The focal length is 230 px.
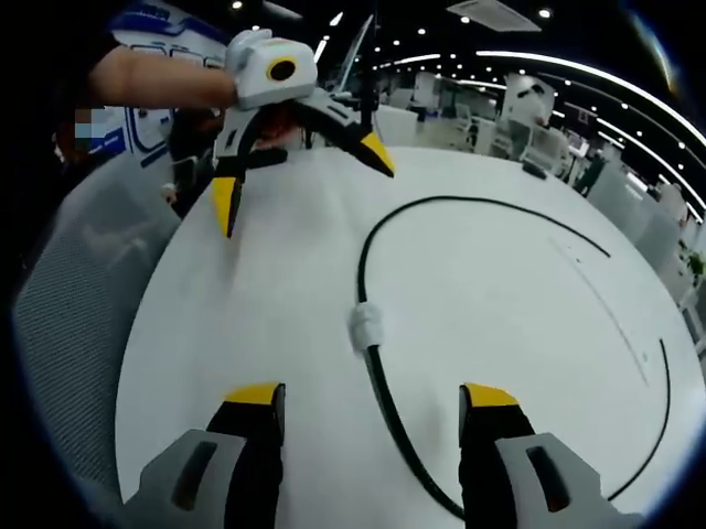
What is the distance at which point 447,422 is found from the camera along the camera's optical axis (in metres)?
0.121

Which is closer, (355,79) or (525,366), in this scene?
(525,366)

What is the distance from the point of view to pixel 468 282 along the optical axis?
0.704ft

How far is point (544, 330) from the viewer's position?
17.1cm

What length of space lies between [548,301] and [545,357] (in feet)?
0.261

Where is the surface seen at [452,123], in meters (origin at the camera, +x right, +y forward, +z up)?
(2.067, 4.197, 3.364)

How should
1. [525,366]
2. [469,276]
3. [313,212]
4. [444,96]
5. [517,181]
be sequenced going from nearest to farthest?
[525,366] < [469,276] < [313,212] < [517,181] < [444,96]

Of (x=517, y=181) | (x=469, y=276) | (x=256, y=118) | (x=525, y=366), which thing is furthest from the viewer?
(x=517, y=181)

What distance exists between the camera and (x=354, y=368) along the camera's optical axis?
150mm

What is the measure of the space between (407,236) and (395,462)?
0.740 feet

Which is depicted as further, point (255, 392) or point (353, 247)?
point (353, 247)

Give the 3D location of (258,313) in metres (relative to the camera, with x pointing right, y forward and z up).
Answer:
(-0.085, 0.178, -0.034)

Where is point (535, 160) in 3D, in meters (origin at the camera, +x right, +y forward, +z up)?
(2.161, 2.042, 1.398)

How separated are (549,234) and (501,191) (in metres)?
0.155

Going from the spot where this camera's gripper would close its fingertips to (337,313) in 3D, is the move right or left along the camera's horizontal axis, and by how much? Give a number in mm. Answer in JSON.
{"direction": "left", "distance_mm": 23}

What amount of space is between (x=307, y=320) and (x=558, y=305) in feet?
0.874

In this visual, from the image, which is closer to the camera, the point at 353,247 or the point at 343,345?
the point at 343,345

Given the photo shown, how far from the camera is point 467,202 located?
350 mm

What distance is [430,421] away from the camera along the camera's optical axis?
0.402 ft

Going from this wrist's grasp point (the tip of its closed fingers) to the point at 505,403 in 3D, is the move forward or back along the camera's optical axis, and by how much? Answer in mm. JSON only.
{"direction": "back", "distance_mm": 57}

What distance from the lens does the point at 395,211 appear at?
30.1cm

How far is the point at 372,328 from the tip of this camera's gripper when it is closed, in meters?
0.049

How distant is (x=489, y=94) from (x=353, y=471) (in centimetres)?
638.2

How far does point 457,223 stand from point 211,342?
1.033ft

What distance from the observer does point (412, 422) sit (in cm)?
12.2

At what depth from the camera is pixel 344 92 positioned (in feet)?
1.496

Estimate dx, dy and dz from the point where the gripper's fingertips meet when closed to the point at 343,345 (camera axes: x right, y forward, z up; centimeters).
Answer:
(-1.7, 3.8, 0.9)
